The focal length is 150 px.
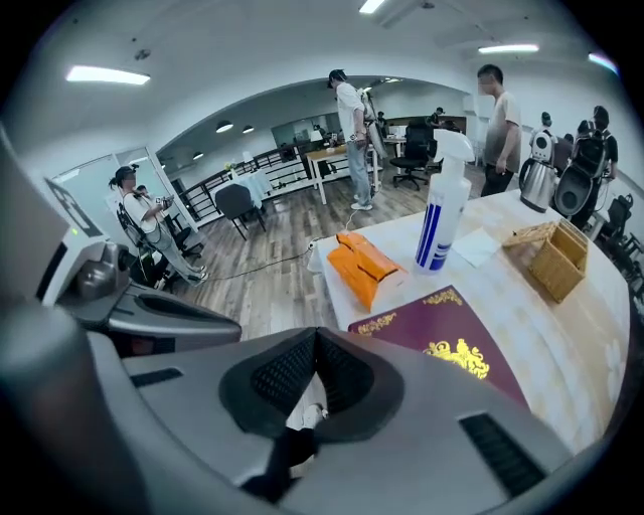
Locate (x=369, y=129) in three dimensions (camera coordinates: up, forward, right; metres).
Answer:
(1.369, 1.328, 0.535)

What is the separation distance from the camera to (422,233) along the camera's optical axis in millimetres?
245

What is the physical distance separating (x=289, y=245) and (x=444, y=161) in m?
1.675

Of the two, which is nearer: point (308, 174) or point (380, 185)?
point (380, 185)

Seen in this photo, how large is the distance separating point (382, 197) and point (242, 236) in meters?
2.253

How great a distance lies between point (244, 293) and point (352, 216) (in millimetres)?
1536

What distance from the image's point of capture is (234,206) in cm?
168.3

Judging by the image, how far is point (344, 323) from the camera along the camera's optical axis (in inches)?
9.34

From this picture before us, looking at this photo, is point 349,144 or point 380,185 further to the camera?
point 380,185

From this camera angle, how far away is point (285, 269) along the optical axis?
147.0 centimetres

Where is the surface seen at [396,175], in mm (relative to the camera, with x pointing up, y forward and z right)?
(1517, 2519, 1455)

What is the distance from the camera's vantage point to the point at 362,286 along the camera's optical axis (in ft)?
0.782

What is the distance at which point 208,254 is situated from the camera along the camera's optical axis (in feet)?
6.904

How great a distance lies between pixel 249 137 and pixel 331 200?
3040 millimetres

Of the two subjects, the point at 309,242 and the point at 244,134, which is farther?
the point at 244,134

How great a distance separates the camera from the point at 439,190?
176 millimetres

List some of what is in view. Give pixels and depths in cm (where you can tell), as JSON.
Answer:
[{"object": "upright spray bottle", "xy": [440, 215], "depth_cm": 19.0}, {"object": "white sheet", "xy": [481, 244]}]

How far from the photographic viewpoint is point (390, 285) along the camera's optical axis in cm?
26.8
